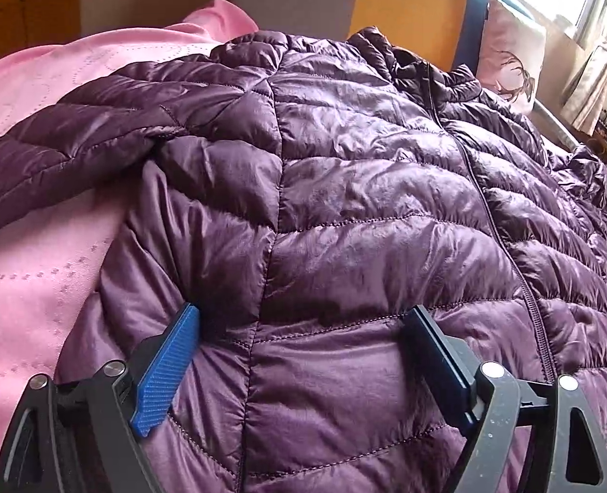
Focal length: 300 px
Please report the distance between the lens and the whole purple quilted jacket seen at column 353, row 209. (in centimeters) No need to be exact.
15 cm.

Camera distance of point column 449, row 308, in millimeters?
124 mm.

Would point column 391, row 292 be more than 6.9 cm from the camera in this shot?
Yes.

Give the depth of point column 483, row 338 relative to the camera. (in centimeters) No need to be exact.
11 cm.

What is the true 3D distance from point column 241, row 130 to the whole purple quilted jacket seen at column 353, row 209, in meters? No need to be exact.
0.08 m.

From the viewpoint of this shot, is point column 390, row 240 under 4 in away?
No.

